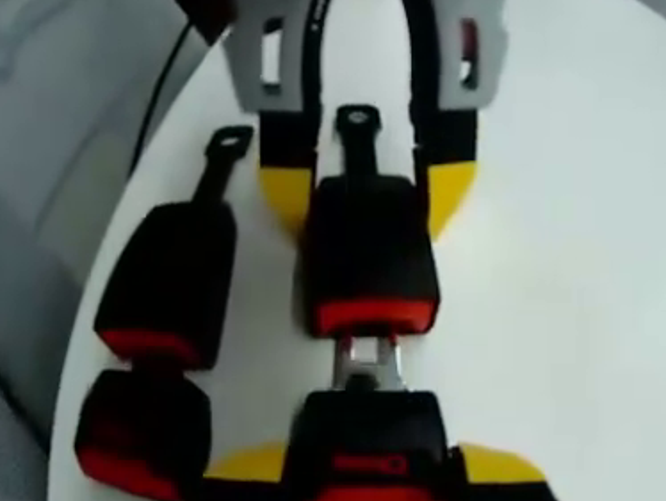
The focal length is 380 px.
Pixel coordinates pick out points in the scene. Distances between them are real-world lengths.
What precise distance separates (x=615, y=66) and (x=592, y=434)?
44.5cm

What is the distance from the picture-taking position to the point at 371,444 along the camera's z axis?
10.9cm

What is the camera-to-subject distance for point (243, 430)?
0.441 ft

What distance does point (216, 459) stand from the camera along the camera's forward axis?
128 mm

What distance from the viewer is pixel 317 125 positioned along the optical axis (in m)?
0.14

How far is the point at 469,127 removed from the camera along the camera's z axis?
0.13 metres

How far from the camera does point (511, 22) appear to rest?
372 millimetres

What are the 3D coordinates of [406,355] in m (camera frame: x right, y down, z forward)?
(0.030, 0.043, 0.150)

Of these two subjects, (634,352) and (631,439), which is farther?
(634,352)

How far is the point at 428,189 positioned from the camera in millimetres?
148

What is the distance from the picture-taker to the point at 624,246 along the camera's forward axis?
17.8 cm

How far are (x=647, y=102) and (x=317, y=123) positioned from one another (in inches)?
15.76

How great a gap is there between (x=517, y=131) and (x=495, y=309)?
0.478 ft

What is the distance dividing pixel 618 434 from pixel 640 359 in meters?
0.04

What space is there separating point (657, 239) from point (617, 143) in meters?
0.10

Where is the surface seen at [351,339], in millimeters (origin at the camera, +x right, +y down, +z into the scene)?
(7, 35, 146)

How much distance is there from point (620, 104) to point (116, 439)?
17.79 inches

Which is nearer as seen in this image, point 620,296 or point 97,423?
point 97,423

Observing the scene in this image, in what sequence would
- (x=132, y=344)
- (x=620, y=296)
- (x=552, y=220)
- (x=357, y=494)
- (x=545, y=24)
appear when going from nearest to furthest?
(x=357, y=494) < (x=132, y=344) < (x=620, y=296) < (x=552, y=220) < (x=545, y=24)

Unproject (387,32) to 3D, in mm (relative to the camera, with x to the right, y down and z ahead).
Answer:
(50, -216, 327)

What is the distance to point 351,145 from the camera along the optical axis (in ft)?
0.70

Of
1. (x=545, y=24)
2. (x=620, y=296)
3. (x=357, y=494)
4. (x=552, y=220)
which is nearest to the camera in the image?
(x=357, y=494)
